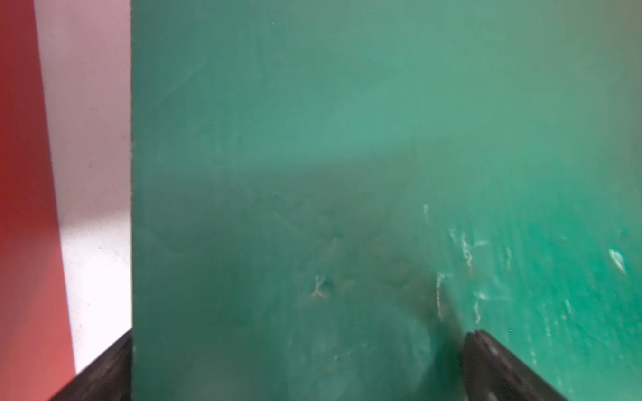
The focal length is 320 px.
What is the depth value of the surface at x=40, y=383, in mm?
About 145 millimeters
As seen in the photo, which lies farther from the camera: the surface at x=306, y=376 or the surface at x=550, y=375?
The surface at x=550, y=375
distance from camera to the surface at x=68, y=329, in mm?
About 169 millimeters
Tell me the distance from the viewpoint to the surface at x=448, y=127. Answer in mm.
About 111 millimeters
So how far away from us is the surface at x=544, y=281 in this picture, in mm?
About 118 millimeters
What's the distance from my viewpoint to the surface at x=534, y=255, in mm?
About 117 millimeters
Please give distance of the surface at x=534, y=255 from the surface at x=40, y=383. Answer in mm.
About 212 millimeters
